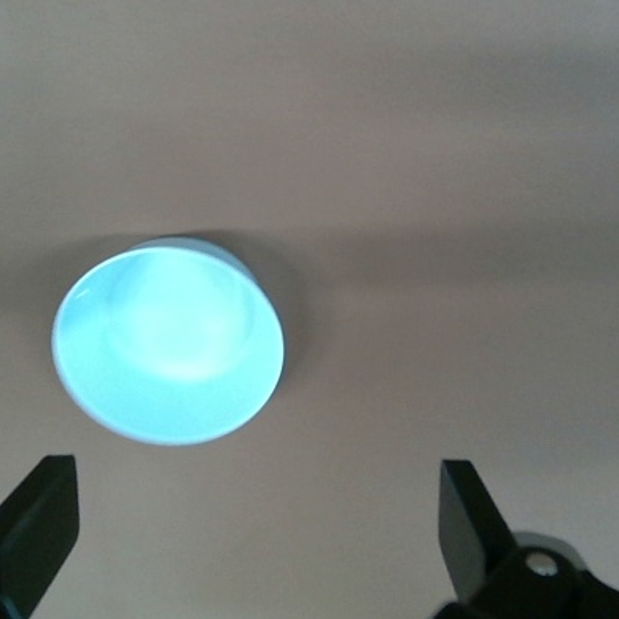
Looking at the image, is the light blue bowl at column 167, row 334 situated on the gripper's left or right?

left

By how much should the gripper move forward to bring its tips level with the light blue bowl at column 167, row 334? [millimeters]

207

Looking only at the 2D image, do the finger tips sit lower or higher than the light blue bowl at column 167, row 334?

lower

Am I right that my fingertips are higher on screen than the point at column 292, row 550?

yes

